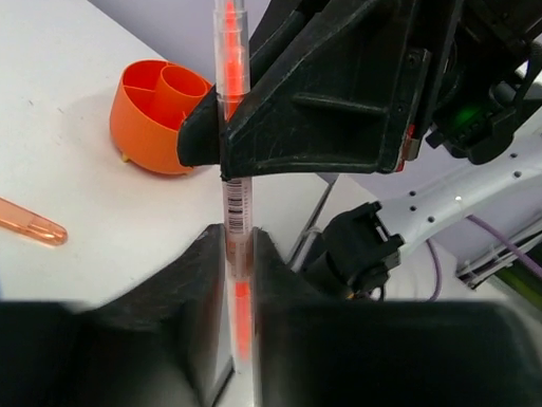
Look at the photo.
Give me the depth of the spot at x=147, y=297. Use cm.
8
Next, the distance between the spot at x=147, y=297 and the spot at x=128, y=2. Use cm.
83
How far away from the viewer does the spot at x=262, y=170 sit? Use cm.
13
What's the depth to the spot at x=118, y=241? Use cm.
47
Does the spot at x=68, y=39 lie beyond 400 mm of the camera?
yes
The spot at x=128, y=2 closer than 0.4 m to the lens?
no
